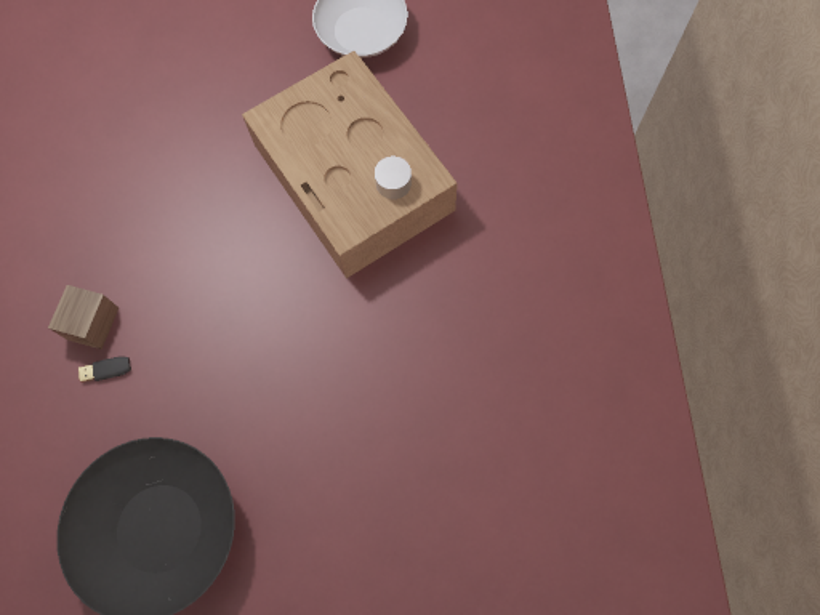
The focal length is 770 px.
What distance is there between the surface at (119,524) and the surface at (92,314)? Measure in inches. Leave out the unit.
6.7
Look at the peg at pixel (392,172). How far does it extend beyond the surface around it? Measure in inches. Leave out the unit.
0.7
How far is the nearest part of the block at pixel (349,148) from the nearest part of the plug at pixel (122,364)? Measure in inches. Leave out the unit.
7.5
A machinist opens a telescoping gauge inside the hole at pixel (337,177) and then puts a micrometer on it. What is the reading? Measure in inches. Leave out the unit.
0.9
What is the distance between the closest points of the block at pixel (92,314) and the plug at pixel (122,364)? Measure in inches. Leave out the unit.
0.4
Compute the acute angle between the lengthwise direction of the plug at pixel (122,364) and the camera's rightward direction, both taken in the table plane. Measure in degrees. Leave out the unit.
13
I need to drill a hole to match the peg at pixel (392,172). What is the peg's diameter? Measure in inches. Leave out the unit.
1.2
